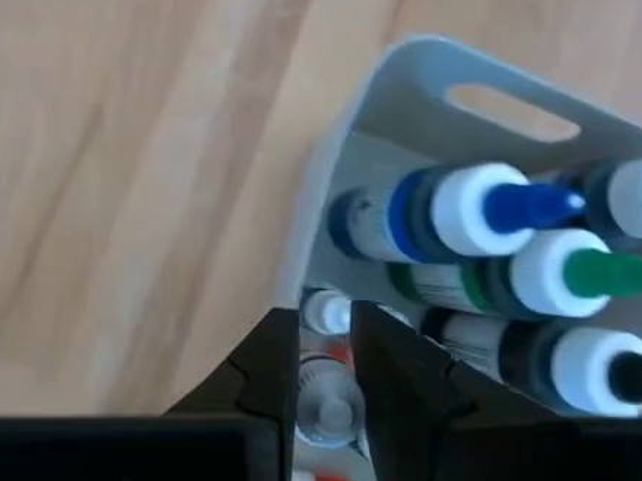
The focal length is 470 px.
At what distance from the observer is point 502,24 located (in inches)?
10.57

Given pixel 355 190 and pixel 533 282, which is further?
pixel 355 190

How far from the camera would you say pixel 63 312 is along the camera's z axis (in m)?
0.188

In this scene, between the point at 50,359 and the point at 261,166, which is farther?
the point at 261,166

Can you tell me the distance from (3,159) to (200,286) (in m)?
0.097

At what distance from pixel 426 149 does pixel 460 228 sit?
0.102m

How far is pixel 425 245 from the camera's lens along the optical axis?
15.8 centimetres

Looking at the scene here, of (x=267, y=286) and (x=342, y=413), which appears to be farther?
(x=267, y=286)

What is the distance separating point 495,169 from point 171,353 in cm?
14.8

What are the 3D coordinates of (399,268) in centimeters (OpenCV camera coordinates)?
(3.5, 1.3, 22.4)

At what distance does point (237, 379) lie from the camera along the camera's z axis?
6.7cm

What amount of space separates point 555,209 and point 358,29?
15.4 cm

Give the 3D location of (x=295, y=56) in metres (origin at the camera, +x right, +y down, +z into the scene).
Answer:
(-0.013, -0.089, 0.228)

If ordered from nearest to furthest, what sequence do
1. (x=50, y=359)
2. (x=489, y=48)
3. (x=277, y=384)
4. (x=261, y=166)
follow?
(x=277, y=384) < (x=50, y=359) < (x=261, y=166) < (x=489, y=48)

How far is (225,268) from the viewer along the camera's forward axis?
211mm

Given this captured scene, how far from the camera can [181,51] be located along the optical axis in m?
0.210

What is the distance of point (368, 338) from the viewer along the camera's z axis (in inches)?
3.46

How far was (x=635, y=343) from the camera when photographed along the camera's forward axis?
15.8 cm

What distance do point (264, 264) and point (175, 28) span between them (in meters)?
0.115

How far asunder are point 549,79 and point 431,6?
81 mm

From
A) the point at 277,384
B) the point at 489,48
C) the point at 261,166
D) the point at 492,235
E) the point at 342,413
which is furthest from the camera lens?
the point at 489,48

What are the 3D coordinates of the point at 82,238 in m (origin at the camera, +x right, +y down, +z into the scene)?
(-0.101, -0.001, 0.192)

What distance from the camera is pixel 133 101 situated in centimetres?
20.1
